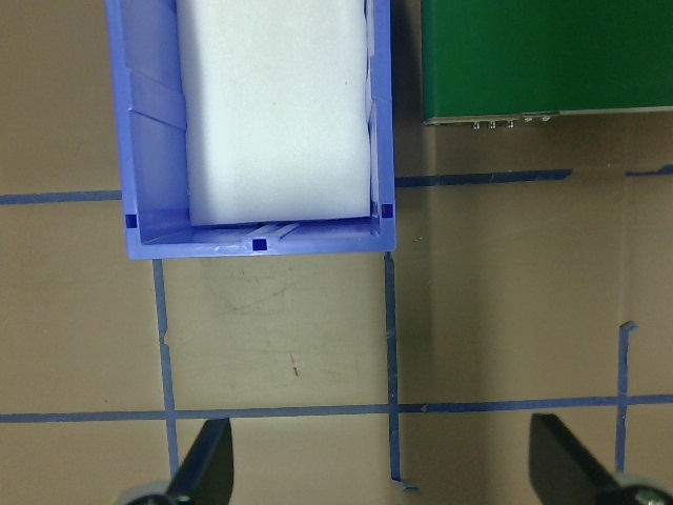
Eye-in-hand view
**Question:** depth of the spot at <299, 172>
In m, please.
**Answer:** 0.456 metres

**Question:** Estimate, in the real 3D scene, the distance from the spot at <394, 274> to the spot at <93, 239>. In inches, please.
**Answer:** 12.4 inches

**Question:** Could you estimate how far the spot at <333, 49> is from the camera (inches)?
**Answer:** 17.4 inches

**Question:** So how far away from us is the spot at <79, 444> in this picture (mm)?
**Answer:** 541 millimetres

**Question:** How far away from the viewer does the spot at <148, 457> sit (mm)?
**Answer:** 540 millimetres

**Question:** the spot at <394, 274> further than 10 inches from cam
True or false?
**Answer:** true

